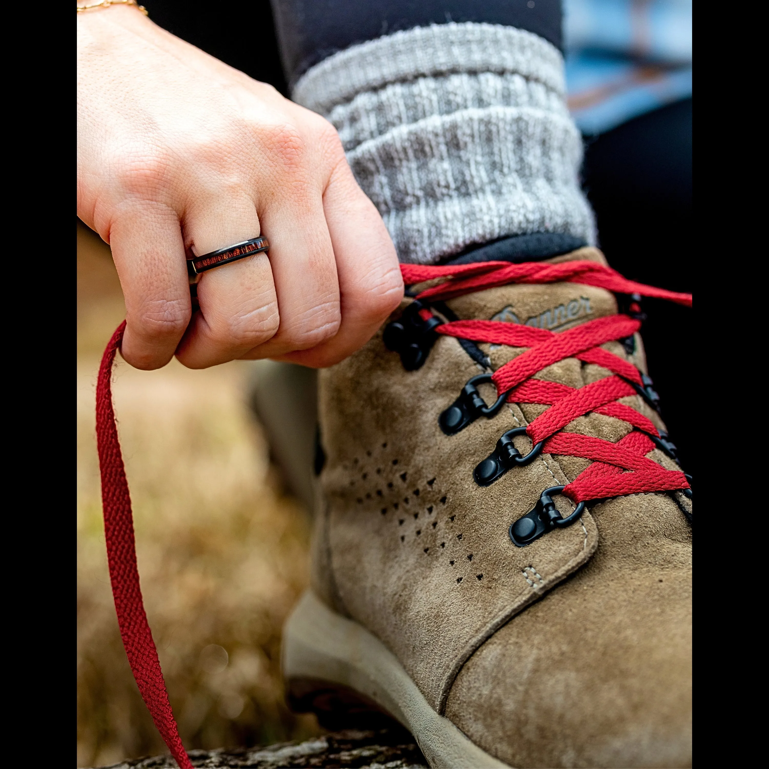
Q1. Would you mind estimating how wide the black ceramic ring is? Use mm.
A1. I'd put it at 4 mm.

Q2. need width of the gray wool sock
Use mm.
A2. Looks like 98 mm.

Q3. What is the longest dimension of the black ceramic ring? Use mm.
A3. Around 22 mm long.

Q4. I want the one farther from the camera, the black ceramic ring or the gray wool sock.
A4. My answer is the gray wool sock.

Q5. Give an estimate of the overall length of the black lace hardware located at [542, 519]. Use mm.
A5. It's 22 mm long.

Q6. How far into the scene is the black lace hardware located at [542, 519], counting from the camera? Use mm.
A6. 283 mm.

